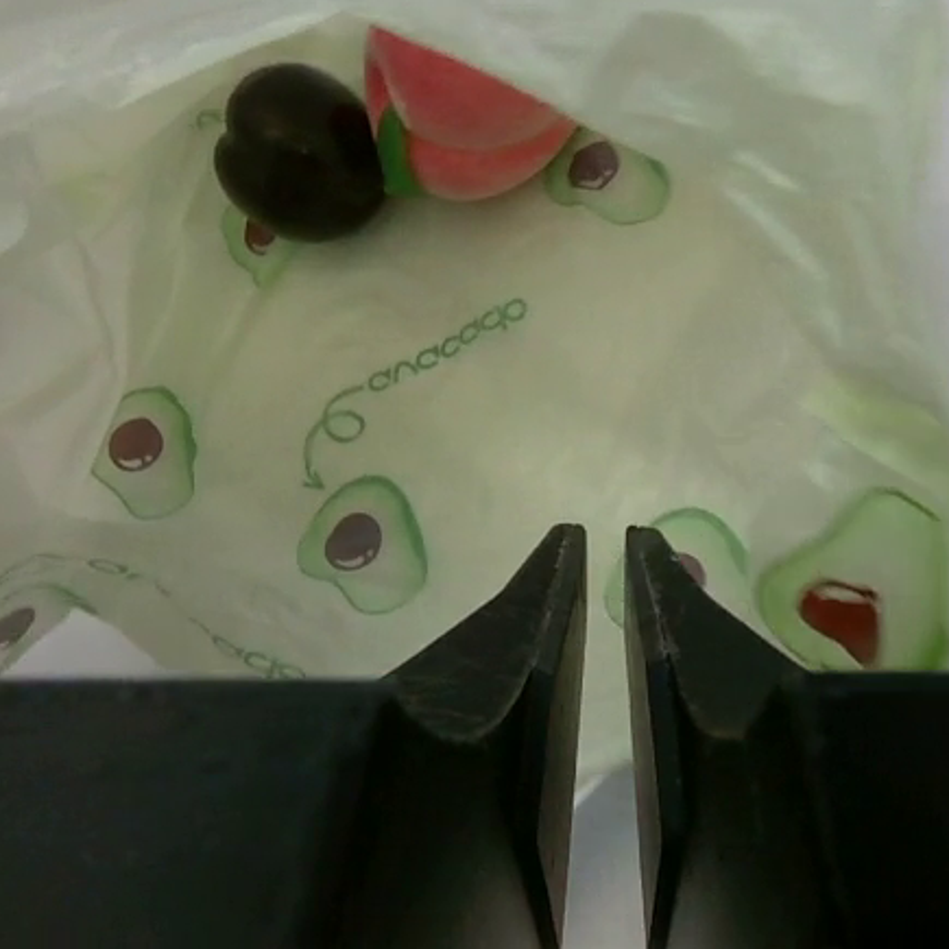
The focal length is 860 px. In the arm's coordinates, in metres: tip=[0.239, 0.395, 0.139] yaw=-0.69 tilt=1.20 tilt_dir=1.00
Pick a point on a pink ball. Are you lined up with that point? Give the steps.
Pink ball: pixel (470, 121)
Where the gripper would land, going straight down: (721, 630)
Gap right in the picture ≈ -0.075 m
Gap up in the picture ≈ 0.176 m
Picture right, in the arm's axes = (cos(yaw), sin(yaw)) = (cos(-0.69), sin(-0.69)) = (0.771, -0.637)
Picture up, in the arm's axes = (-sin(yaw), cos(yaw)) = (0.637, 0.771)
Move = gap right * picture right + gap up * picture up = -0.075 * (0.771, -0.637) + 0.176 * (0.637, 0.771) = (0.054, 0.183) m
Goal = tip + move = (0.239, 0.395) + (0.054, 0.183) = (0.293, 0.578) m
Distance to move = sqrt(0.054^2 + 0.183^2) = 0.191 m
Lined up (within 0.02 m)? 0.191 >= 0.02, so no
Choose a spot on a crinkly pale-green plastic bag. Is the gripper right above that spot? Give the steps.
Crinkly pale-green plastic bag: pixel (459, 415)
Where the gripper would land, going straight down: (721, 630)
Gap right in the picture ≈ -0.092 m
Gap up in the picture ≈ 0.078 m
Picture right, in the arm's axes = (cos(yaw), sin(yaw)) = (cos(-0.69), sin(-0.69)) = (0.771, -0.637)
Picture up, in the arm's axes = (-sin(yaw), cos(yaw)) = (0.637, 0.771)
Move = gap right * picture right + gap up * picture up = -0.092 * (0.771, -0.637) + 0.078 * (0.637, 0.771) = (-0.021, 0.119) m
Goal = tip + move = (0.239, 0.395) + (-0.021, 0.119) = (0.218, 0.514) m
Distance to move = sqrt((-0.021)^2 + 0.119^2) = 0.121 m
Lined up (within 0.02 m)? 0.121 >= 0.02, so no
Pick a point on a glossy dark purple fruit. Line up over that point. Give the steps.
Glossy dark purple fruit: pixel (302, 149)
Where the gripper would land, going straight down: (721, 630)
Gap right in the picture ≈ -0.143 m
Gap up in the picture ≈ 0.176 m
Picture right, in the arm's axes = (cos(yaw), sin(yaw)) = (cos(-0.69), sin(-0.69)) = (0.771, -0.637)
Picture up, in the arm's axes = (-sin(yaw), cos(yaw)) = (0.637, 0.771)
Move = gap right * picture right + gap up * picture up = -0.143 * (0.771, -0.637) + 0.176 * (0.637, 0.771) = (0.002, 0.227) m
Goal = tip + move = (0.239, 0.395) + (0.002, 0.227) = (0.241, 0.622) m
Distance to move = sqrt(0.002^2 + 0.227^2) = 0.227 m
Lined up to begin with (within 0.02 m)? 0.227 >= 0.02, so no
